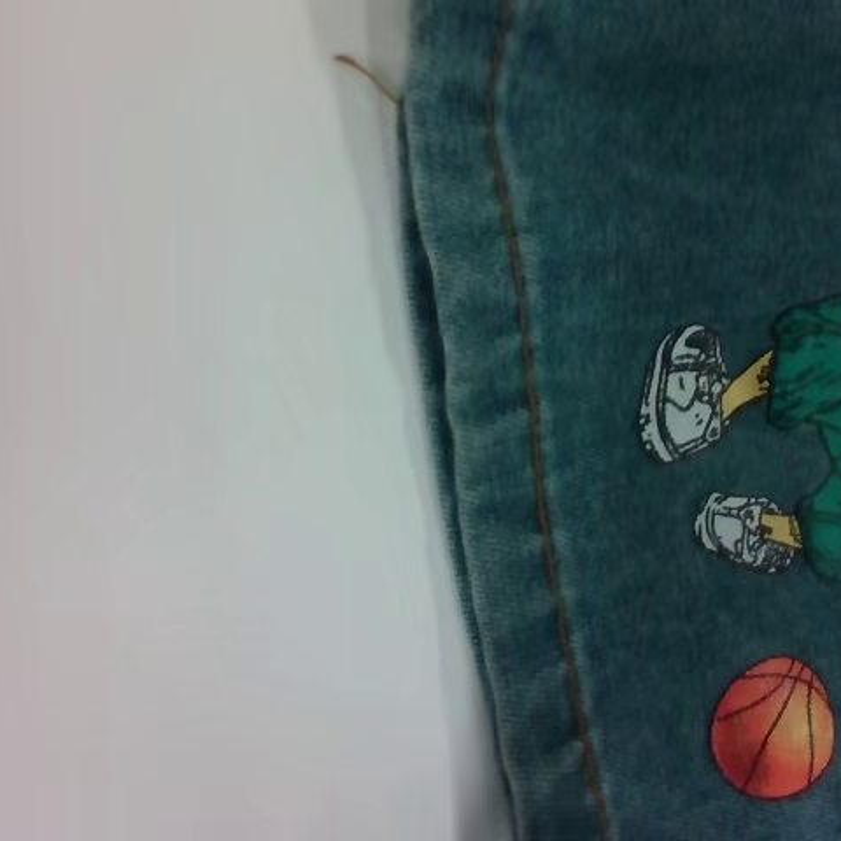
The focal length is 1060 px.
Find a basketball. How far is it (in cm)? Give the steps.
Location: (773, 726)
Opposite edges: (726, 779), (822, 683)
Size in pixels = √((822 − 726)² + (779 − 683)²) = 136 px
Physical size ≈ 2.7 cm
Depth = focal length × physical size / size in pixels = 1060 × 2.7 / 136 = 21.0 cm
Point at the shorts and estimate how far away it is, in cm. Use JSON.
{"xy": [521, 440], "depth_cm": 18.4}
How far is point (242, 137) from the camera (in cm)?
17.0
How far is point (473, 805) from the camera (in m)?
0.189
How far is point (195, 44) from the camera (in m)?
0.167
